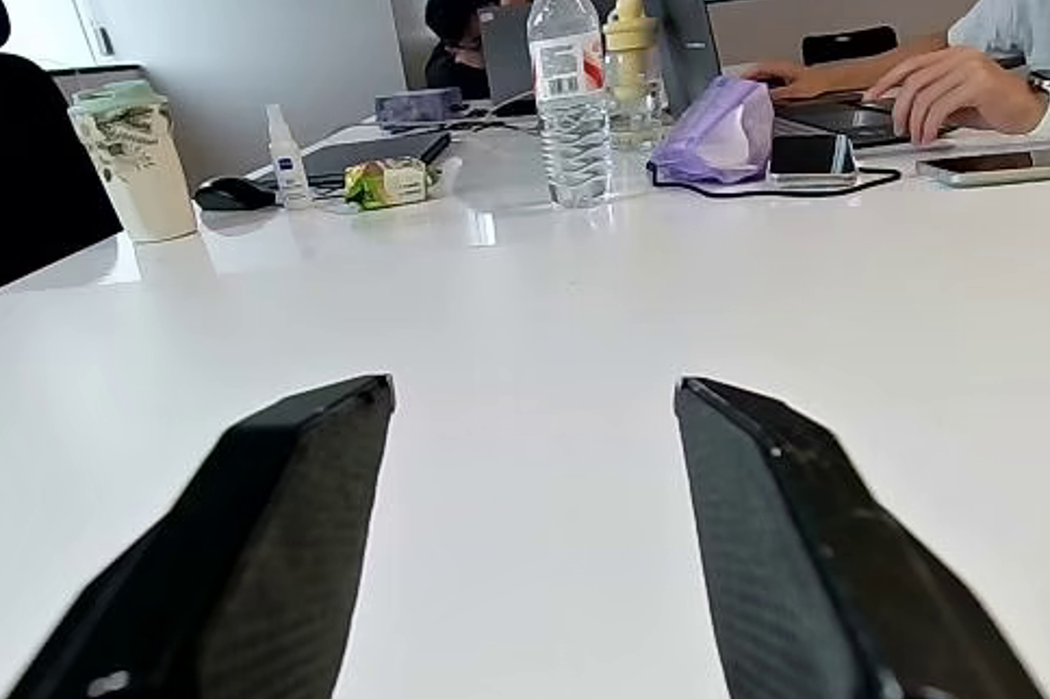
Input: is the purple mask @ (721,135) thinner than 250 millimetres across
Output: Yes
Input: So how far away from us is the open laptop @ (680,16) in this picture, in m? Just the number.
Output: 0.793
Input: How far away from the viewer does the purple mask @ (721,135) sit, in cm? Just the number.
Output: 65.6
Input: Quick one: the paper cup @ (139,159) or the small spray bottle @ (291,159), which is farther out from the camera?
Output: small spray bottle
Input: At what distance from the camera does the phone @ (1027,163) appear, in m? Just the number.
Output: 0.590
